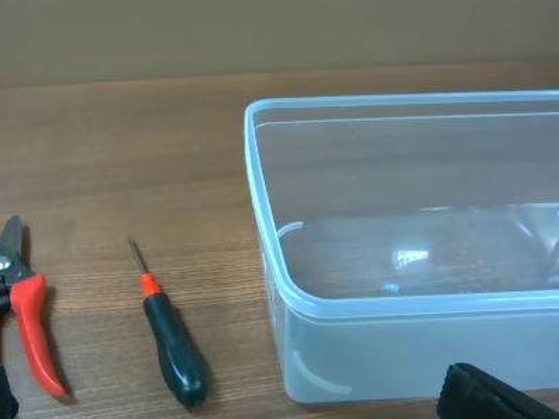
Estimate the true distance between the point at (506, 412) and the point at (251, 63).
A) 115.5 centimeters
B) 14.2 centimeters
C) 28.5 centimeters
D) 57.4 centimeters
D)
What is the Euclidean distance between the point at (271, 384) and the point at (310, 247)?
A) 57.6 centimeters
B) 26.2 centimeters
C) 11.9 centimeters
C)
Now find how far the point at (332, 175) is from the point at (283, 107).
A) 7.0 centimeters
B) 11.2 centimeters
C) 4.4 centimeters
A)
